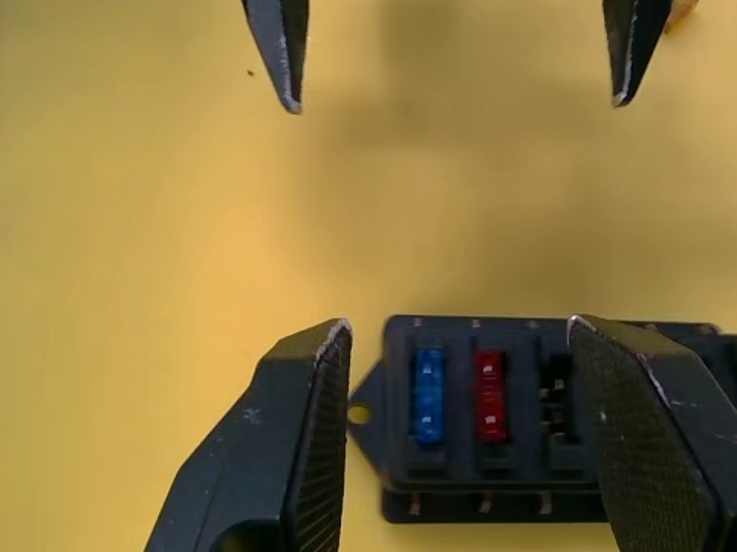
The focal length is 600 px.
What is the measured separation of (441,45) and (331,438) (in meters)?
0.16

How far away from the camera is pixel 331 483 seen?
0.246ft

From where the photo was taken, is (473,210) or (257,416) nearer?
(257,416)

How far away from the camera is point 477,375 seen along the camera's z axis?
0.439 feet

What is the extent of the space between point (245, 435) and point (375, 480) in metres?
0.09

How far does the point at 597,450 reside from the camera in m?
0.09

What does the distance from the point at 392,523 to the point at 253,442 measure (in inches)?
3.37

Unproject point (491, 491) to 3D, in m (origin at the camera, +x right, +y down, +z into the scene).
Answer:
(0.028, 0.049, 0.134)

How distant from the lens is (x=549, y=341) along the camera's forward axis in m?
0.14

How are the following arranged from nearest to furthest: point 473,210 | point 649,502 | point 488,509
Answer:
1. point 649,502
2. point 488,509
3. point 473,210

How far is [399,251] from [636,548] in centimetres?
10.8

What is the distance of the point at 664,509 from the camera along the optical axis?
6.5cm

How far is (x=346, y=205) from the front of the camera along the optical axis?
0.17m

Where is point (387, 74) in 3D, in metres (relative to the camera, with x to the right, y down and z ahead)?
(0.006, -0.064, 0.193)

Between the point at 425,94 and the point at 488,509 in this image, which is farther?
the point at 425,94

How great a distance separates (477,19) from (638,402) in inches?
6.64

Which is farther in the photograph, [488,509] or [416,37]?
[416,37]

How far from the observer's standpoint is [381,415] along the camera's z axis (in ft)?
0.48

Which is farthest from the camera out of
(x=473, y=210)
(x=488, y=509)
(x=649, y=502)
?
(x=473, y=210)

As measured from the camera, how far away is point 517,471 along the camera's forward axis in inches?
5.05

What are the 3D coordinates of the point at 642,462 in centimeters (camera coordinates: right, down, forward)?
(3.3, 2.3, 7.0)

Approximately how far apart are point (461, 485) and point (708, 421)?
0.07 m

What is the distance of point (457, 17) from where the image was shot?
0.669 ft
